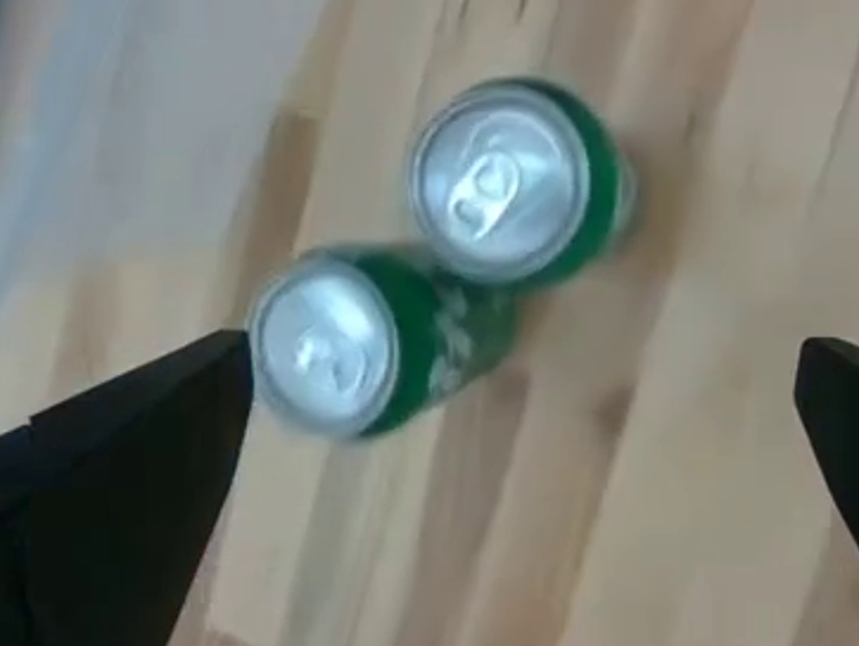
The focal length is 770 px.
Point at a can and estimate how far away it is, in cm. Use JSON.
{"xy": [380, 331], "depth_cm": 22.9}
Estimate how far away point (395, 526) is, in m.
0.366
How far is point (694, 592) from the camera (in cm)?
32.2
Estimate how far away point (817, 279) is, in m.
0.300
